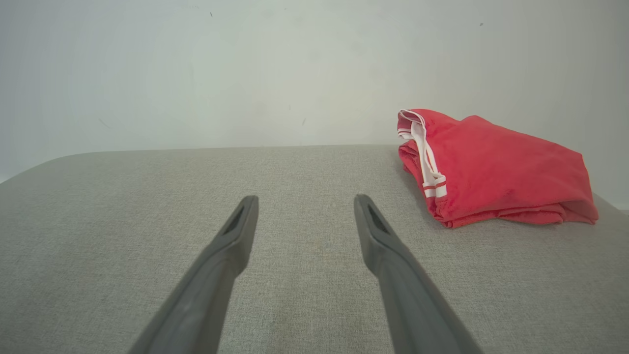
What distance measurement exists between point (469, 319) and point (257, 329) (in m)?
0.153

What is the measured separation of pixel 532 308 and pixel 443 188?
0.114 metres

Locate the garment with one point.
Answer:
(491, 172)

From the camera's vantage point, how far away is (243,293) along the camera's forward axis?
0.602 feet

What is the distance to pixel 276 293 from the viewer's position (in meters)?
0.184

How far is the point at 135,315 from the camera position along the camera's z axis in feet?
0.559

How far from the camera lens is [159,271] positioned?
0.646 feet

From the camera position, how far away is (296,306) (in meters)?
0.177

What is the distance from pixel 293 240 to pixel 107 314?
15.1cm

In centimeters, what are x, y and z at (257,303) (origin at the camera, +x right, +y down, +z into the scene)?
(-4.1, 9.4, 17.8)

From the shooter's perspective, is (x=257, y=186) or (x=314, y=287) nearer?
(x=314, y=287)

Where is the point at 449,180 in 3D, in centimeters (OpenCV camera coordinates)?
(13.7, 0.4, 24.1)

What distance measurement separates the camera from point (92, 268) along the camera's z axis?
0.198m

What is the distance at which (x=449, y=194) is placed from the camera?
0.232 m

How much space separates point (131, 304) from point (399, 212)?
25.3 centimetres

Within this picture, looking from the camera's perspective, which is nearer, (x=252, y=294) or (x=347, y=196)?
(x=252, y=294)

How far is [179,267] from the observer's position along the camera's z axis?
19.9 cm

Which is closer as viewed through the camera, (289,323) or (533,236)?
(289,323)
